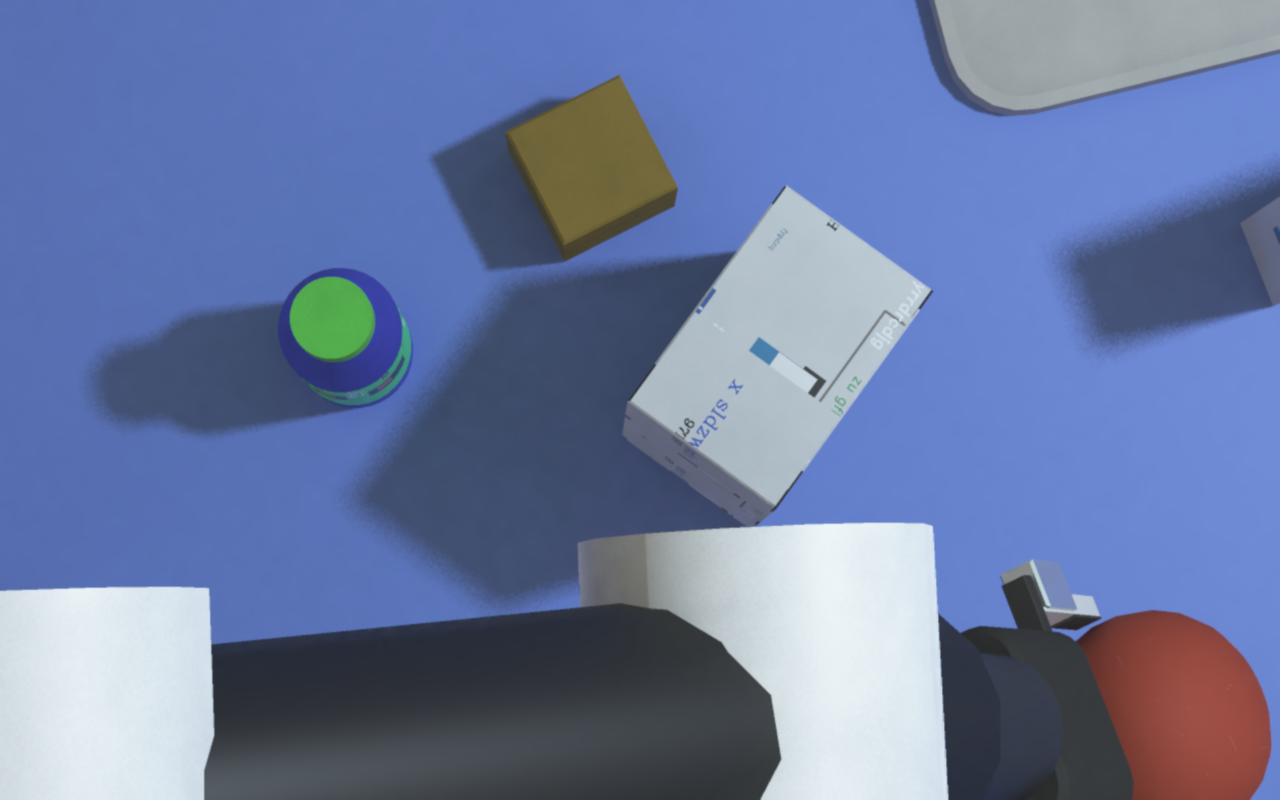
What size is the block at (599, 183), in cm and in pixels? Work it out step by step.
True size: about 5.8 cm
Edges: (560, 105), (624, 231)
Apparent size = sqrt((624 - 560)^2 + (231 - 105)^2) = 141 px
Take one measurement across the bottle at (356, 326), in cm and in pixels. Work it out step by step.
True size: about 4.5 cm
Edges: (304, 380), (389, 294)
Apparent size = sqrt((389 - 304)^2 + (380 - 294)^2) = 121 px
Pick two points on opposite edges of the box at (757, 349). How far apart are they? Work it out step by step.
True size: about 6.3 cm
Edges: (697, 306), (845, 412)
Apparent size = sqrt((845 - 697)^2 + (412 - 306)^2) = 182 px
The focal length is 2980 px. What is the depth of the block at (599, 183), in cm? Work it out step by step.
Depth = focal length * true size / apparent size = 2980 * 5.8 / 141 = 122.6 cm
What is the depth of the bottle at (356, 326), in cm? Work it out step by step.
Depth = focal length * true size / apparent size = 2980 * 4.5 / 121 = 110.8 cm
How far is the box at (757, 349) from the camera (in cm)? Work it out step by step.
Depth = focal length * true size / apparent size = 2980 * 6.3 / 182 = 103.2 cm
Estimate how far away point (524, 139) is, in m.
1.16
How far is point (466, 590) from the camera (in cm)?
119.2
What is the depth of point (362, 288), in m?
1.11
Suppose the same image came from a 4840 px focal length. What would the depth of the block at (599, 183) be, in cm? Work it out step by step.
Depth = focal length * true size / apparent size = 4840 * 5.8 / 141 = 199.1 cm
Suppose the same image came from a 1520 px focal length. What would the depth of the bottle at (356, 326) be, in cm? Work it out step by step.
Depth = focal length * true size / apparent size = 1520 * 4.5 / 121 = 56.5 cm
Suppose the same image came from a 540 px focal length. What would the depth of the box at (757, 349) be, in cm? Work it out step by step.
Depth = focal length * true size / apparent size = 540 * 6.3 / 182 = 18.7 cm
